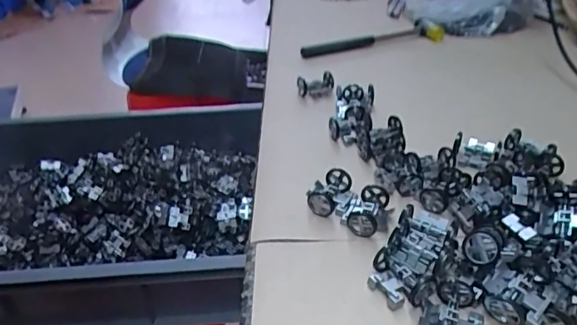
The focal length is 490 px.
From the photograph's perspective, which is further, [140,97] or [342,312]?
[140,97]

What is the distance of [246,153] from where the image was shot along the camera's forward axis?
920 mm

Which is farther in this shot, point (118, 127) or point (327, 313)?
point (118, 127)

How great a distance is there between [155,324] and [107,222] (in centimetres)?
18.0

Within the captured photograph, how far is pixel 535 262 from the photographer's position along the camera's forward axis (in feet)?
1.194

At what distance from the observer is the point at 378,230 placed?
45.6 centimetres

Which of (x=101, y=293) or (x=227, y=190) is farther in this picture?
(x=227, y=190)

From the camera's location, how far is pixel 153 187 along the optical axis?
2.593 feet

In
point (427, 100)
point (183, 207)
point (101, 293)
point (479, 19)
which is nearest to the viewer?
point (101, 293)

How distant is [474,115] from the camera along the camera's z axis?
3.411 feet

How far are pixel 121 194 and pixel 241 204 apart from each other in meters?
0.194

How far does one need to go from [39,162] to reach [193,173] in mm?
247

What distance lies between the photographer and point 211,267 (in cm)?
59.3

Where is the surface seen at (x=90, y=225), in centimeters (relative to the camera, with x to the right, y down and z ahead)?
(-29.3, 9.3, 72.6)

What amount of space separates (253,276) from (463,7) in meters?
0.729

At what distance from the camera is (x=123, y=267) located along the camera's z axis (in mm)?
590

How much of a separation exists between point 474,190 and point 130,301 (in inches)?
18.47

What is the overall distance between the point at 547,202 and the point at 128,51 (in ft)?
4.231

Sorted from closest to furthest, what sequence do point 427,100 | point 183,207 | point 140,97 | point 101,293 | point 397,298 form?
point 397,298 → point 101,293 → point 183,207 → point 427,100 → point 140,97

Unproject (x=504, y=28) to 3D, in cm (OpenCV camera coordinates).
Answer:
(39.1, -24.3, 89.0)

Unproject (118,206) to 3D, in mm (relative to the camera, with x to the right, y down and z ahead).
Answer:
(-266, 69, 770)

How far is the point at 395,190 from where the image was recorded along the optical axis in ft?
1.642

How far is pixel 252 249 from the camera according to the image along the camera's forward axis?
0.445 metres
